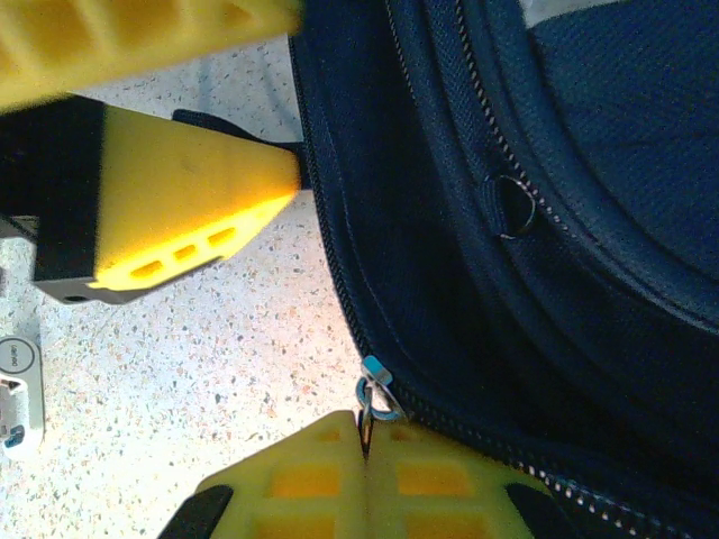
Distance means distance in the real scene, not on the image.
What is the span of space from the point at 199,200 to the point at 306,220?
65mm

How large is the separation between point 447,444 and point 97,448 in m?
0.218

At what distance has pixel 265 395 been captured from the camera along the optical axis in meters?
0.182

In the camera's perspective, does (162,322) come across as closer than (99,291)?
No

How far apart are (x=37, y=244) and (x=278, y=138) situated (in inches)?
4.41

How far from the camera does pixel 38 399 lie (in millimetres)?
246

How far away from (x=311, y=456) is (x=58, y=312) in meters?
0.250

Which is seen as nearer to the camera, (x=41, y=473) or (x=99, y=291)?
(x=99, y=291)

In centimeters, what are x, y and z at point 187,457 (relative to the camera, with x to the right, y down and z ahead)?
(-7.8, 8.2, 19.5)

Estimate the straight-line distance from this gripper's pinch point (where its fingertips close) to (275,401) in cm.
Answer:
9.5

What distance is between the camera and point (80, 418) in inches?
9.10

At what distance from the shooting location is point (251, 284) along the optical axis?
195 mm

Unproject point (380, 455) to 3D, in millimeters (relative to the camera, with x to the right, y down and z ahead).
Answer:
(3, 30, 71)

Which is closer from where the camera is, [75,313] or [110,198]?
[110,198]

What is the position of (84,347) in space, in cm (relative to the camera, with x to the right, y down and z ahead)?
(-15.2, 4.0, 24.0)

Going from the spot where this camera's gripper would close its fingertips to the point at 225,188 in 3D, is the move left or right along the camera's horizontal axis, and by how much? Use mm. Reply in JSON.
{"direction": "left", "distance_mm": 41}

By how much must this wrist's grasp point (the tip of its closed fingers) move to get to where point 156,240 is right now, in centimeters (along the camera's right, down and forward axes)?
(-5.8, -4.4, 2.8)

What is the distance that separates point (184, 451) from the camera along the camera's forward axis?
19.6cm

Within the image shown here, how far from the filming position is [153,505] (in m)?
0.199

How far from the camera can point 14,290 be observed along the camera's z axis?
0.281 metres

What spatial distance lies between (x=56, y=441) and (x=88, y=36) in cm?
25.0

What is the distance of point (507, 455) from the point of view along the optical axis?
3.11 inches

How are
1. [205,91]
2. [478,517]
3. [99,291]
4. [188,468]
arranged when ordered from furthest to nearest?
[205,91] → [188,468] → [99,291] → [478,517]

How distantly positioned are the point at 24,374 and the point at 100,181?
18.5 centimetres

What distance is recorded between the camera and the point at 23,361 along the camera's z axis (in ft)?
0.809

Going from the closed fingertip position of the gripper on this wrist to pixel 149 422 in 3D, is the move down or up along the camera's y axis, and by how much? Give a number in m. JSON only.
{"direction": "down", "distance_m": 0.037}

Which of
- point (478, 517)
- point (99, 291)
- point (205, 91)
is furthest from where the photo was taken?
point (205, 91)
